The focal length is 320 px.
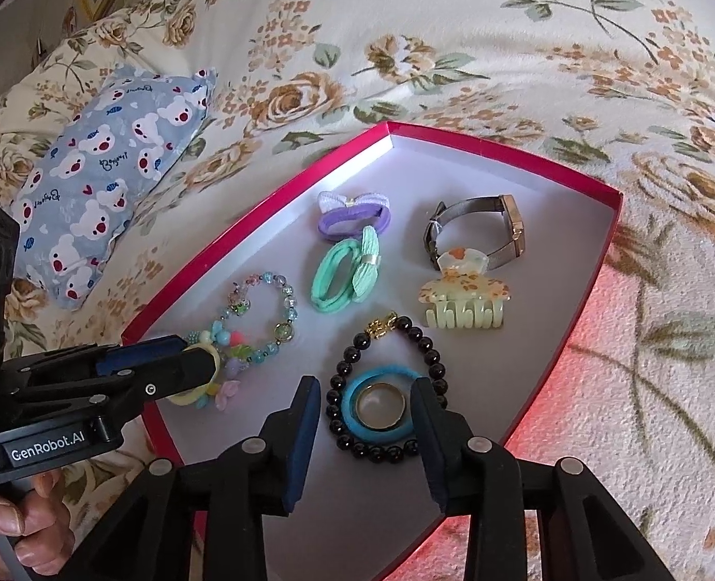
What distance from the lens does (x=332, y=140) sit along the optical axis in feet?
1.157

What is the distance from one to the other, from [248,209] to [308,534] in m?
0.269

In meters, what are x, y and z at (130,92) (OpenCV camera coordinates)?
(-0.460, -0.406, 0.427)

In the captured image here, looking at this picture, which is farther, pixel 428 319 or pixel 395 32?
pixel 395 32

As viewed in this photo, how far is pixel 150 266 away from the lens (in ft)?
1.076

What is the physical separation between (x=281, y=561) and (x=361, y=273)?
149mm

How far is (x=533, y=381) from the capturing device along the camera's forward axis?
0.120m

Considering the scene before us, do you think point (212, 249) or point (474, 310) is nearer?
point (474, 310)

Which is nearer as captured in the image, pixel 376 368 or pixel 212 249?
pixel 376 368

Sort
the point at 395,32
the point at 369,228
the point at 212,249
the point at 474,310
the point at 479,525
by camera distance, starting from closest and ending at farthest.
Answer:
the point at 479,525, the point at 474,310, the point at 369,228, the point at 212,249, the point at 395,32

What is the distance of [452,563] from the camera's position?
0.083m

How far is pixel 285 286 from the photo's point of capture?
19.5cm

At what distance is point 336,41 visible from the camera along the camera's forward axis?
1.232ft

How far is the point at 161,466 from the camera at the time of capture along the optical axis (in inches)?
2.41

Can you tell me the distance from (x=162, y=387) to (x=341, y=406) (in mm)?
85

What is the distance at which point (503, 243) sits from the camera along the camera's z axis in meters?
0.175

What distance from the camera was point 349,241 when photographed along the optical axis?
187 mm

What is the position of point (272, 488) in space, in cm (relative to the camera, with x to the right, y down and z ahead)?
(-2.1, 4.7, 6.4)

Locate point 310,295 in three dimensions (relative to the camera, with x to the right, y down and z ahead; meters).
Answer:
(-0.027, 0.003, 0.181)

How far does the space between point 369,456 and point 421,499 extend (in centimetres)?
2.9

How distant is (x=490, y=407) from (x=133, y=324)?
226 millimetres

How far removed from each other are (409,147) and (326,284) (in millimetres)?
164

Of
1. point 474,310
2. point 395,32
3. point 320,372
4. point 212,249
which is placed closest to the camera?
point 474,310
